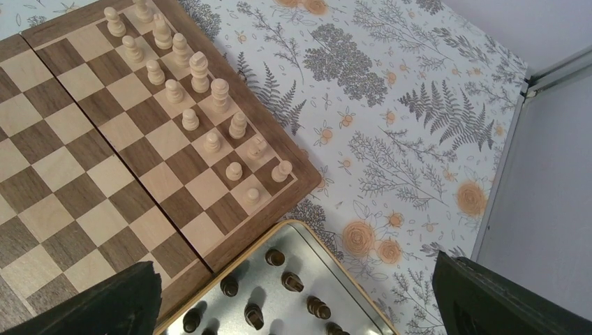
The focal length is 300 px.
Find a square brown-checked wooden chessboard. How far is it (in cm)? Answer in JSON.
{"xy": [128, 108], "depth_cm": 28.7}
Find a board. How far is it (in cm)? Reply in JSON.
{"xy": [85, 225], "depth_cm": 25.7}
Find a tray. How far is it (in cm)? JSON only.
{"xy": [290, 237], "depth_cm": 32.0}
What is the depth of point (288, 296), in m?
0.307
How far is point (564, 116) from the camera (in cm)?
40.6
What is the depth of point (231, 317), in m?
0.289
